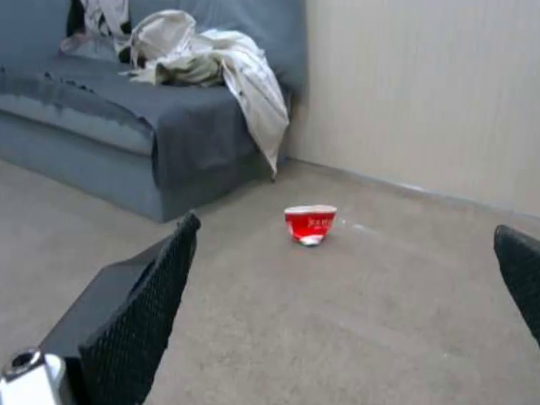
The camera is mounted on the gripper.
**I'm curious how long the red cup at (309, 222) is. (Unit: centimeters)**
~13 cm

**From this vantage point, how far off is the red cup at (309, 222)? (Unit: centimeters)**
~103 cm

